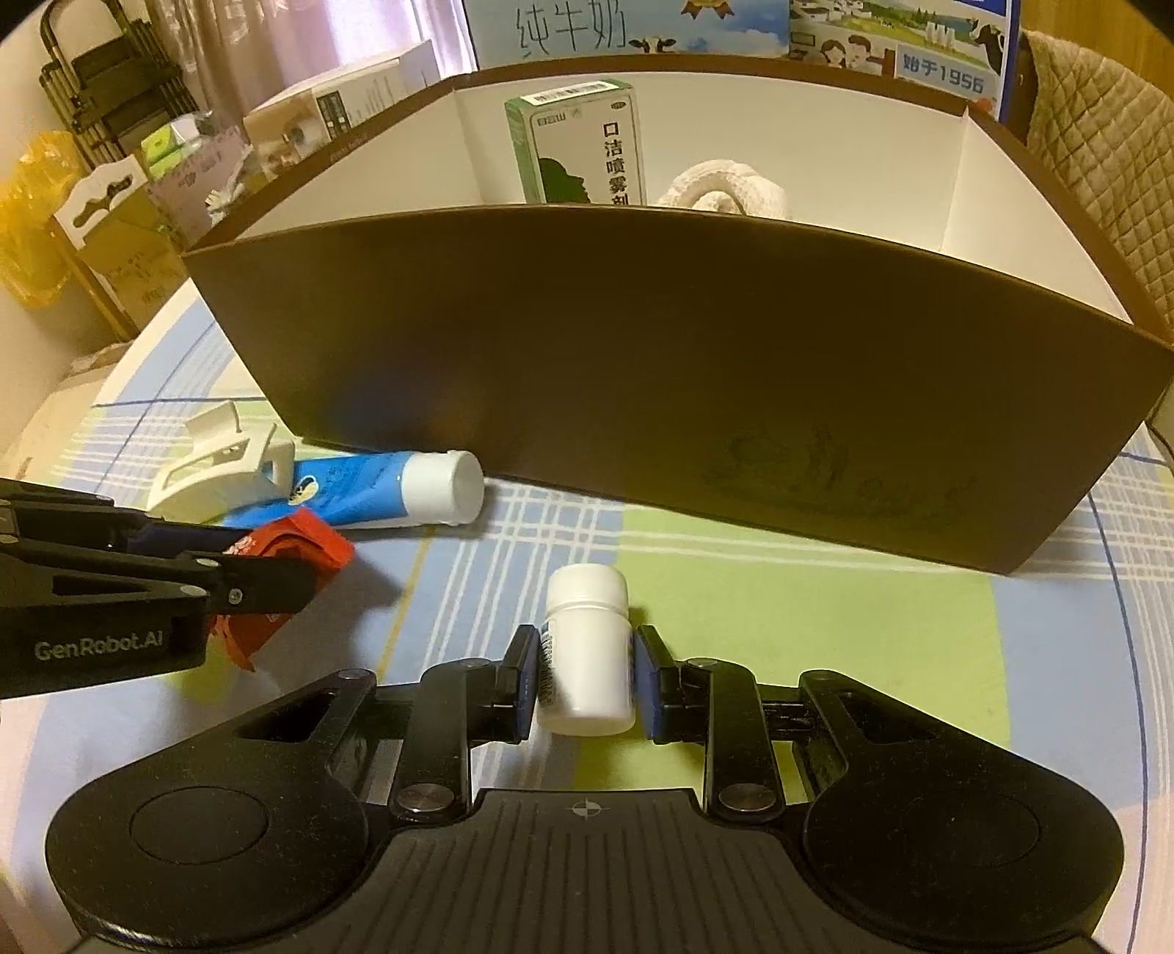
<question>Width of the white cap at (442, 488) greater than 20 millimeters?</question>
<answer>yes</answer>
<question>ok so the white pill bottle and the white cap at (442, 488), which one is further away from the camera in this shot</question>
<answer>the white cap</answer>
